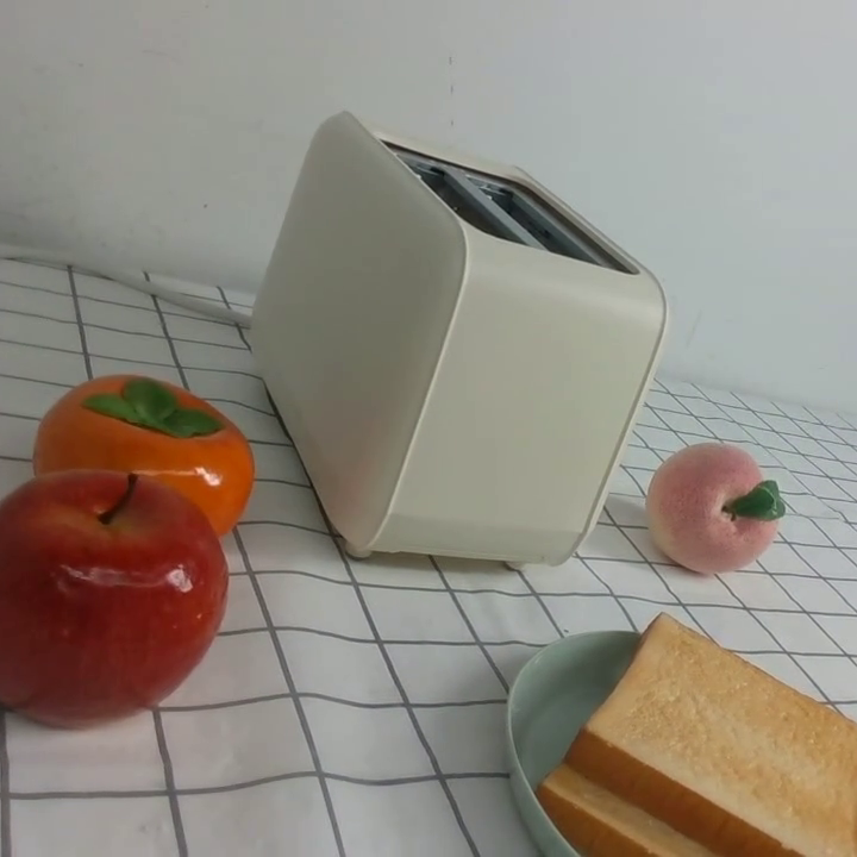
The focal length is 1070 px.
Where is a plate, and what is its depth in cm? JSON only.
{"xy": [568, 676], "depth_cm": 44.5}
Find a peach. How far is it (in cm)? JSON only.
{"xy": [717, 510], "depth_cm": 59.1}
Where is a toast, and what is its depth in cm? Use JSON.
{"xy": [727, 757], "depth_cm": 39.5}
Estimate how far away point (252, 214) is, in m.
0.756
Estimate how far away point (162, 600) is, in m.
0.320
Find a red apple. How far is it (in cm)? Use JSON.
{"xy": [92, 563], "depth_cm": 31.1}
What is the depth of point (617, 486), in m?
0.686
